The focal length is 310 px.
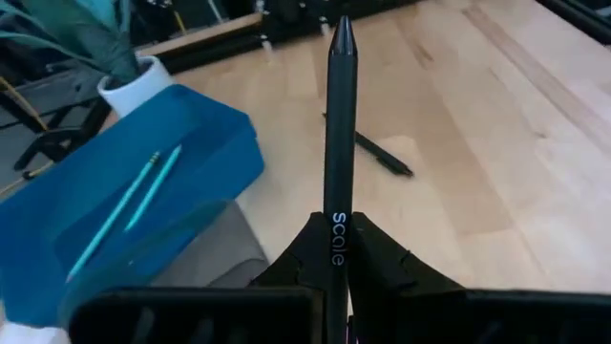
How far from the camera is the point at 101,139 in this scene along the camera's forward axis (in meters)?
0.377

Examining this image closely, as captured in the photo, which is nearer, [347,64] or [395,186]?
[347,64]

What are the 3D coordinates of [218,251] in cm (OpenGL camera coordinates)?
(-8.8, -7.5, -30.3)

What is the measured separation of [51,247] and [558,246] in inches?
20.14

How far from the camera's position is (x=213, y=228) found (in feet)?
1.062

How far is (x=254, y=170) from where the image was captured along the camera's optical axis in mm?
344

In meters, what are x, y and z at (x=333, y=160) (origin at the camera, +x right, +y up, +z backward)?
(0.008, 0.005, -0.100)

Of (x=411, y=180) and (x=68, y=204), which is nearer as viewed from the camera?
(x=411, y=180)

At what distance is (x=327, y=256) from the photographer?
72 mm

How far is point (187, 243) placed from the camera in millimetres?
318

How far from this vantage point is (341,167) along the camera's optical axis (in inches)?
3.92

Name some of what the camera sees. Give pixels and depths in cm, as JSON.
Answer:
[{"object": "black pen", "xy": [340, 114], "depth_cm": 9.9}]

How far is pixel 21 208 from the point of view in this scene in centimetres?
34.5

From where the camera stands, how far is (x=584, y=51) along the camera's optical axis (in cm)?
35.0

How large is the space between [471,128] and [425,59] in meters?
0.145

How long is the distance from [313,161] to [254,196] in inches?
3.01

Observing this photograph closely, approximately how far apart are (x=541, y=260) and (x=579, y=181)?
0.278 ft

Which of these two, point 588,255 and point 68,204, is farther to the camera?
point 68,204
